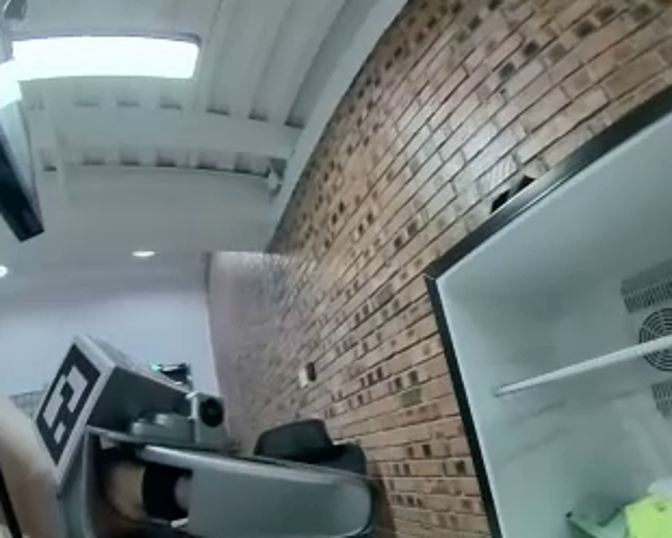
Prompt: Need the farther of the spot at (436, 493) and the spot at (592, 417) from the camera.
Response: the spot at (436, 493)

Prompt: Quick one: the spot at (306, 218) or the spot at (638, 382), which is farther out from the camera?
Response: the spot at (306, 218)

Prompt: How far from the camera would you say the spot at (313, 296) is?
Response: 1.738m

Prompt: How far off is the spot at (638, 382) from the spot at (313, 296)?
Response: 1.532m

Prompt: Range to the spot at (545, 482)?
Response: 0.295m

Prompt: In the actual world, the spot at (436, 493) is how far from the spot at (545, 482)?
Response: 0.668m

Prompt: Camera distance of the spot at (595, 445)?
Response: 0.324m

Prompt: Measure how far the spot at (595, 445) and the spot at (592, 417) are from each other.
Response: 0.044m

